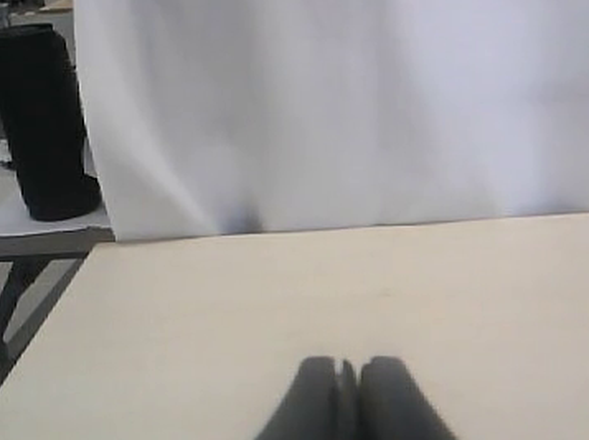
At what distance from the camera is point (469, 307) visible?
580 millimetres

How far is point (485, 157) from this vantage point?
67.9 cm

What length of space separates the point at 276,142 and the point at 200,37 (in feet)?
0.346

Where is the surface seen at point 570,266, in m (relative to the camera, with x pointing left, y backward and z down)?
(-0.214, -0.616, 0.036)

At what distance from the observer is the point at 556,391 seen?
477 millimetres

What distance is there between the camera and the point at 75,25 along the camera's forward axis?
2.177 feet

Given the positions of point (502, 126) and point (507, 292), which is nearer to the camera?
point (507, 292)

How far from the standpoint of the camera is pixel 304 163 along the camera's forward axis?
0.703 meters

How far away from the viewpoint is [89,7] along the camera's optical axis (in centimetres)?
65.9

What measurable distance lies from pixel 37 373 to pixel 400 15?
0.373 meters

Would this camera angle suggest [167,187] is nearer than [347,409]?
No

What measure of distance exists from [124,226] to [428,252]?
0.913 ft

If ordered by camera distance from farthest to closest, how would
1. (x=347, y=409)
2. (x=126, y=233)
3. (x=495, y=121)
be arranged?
1. (x=126, y=233)
2. (x=495, y=121)
3. (x=347, y=409)

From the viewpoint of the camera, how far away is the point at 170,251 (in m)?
0.734

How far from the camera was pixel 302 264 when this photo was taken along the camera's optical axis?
67.7 cm

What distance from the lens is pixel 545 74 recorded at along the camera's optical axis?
0.638m

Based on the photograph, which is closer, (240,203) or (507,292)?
(507,292)

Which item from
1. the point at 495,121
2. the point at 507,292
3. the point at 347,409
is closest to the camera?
the point at 347,409

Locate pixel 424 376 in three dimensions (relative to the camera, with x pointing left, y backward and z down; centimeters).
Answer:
(-8.3, -50.9, 10.0)

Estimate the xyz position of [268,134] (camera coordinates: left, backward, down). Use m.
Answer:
(0.022, -0.695, -0.073)

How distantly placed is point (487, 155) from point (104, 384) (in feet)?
1.166

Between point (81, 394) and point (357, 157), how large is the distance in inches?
11.65

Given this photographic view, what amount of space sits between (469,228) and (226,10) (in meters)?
0.272
